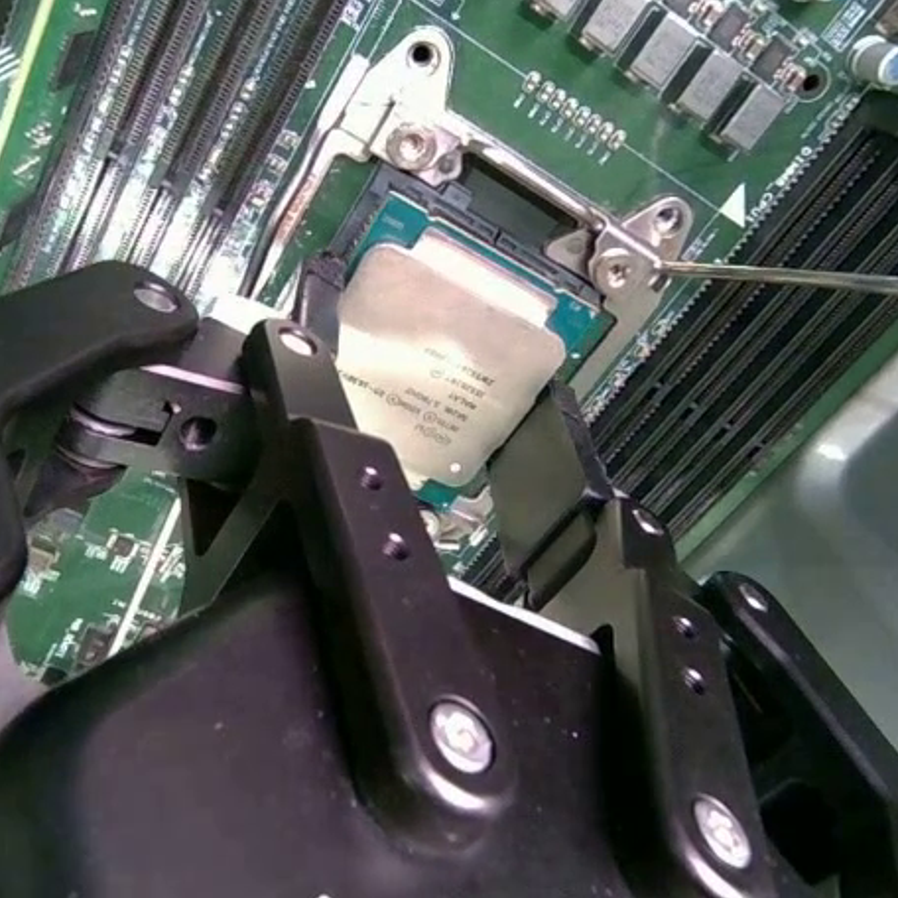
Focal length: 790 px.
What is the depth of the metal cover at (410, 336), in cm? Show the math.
Real span ≈ 4.1 cm
Edges: (347, 290), (522, 417)
Apparent span = √((522 - 347)² + (417 - 290)²) = 216 px
Depth = focal length × real span / apparent span = 790 × 4.1 / 216 = 15.0 cm
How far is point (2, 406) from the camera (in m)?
0.073
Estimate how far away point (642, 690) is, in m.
0.080
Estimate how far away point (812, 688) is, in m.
0.098
